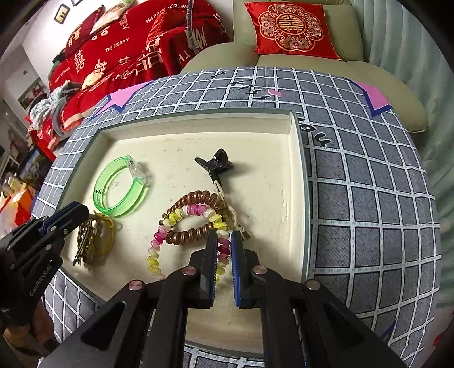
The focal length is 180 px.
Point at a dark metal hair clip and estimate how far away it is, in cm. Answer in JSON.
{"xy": [220, 164], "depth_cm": 15.4}
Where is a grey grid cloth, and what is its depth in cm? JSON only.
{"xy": [371, 224], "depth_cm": 12.0}
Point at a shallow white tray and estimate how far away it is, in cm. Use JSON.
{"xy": [265, 187], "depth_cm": 15.6}
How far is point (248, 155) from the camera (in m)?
0.175
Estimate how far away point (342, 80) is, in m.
0.232
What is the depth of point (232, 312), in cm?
11.1
